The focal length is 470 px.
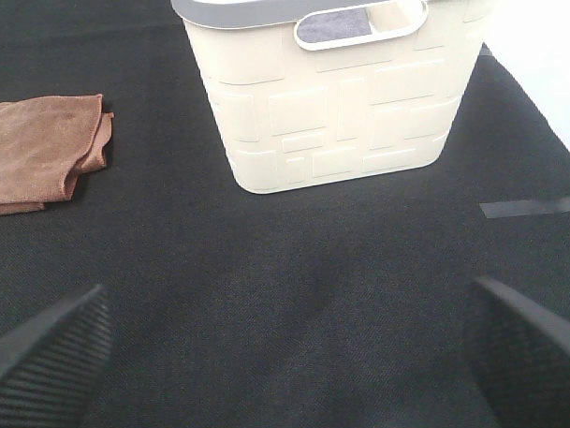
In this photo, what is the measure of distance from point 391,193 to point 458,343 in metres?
0.155

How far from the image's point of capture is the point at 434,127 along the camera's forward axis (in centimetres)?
42.7

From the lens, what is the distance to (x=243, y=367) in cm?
36.6

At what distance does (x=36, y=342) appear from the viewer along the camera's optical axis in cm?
8.3

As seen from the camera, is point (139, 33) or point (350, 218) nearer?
point (350, 218)

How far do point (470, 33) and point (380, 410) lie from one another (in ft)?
0.919

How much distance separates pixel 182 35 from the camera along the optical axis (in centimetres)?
65.9

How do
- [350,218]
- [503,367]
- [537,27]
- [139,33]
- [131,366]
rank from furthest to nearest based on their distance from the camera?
[139,33] > [537,27] > [350,218] > [131,366] > [503,367]

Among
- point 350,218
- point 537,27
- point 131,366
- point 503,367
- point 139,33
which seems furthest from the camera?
point 139,33

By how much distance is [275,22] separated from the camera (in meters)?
0.298

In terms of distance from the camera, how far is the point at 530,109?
52.7cm

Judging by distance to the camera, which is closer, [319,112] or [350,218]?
[319,112]

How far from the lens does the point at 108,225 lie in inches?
18.02

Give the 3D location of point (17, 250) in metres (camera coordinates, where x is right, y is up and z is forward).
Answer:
(-0.251, -0.034, 0.445)

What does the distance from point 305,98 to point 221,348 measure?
0.683 ft

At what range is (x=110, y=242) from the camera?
0.445 metres

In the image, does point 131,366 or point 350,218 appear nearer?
point 131,366

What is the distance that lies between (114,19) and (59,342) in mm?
713

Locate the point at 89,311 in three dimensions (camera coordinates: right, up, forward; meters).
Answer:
(-0.041, -0.020, 0.100)

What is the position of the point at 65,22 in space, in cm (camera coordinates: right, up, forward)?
(-32.9, 28.7, 69.5)

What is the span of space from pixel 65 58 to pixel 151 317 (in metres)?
0.426

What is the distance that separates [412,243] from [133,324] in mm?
251

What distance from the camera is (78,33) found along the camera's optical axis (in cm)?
67.5
